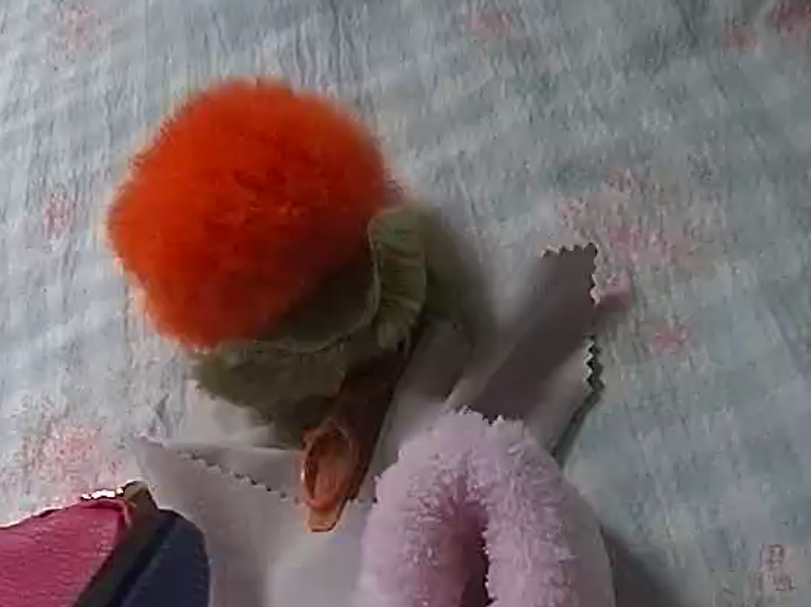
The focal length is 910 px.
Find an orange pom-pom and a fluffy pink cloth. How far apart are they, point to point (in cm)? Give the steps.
Orange pom-pom: at (254, 194), depth ≈ 19.8 cm
Fluffy pink cloth: at (474, 497), depth ≈ 15.8 cm
Difference in the image plane ≈ 7.9 cm
Depth difference = 19.8 - 15.8 = 4.0 cm
Total distance = √(difference in the image plane² + depth difference²) = √(7.9² + 4.0²) = 8.9 cm
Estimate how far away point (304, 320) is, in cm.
20.3
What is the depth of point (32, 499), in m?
0.236
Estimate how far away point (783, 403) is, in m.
0.203
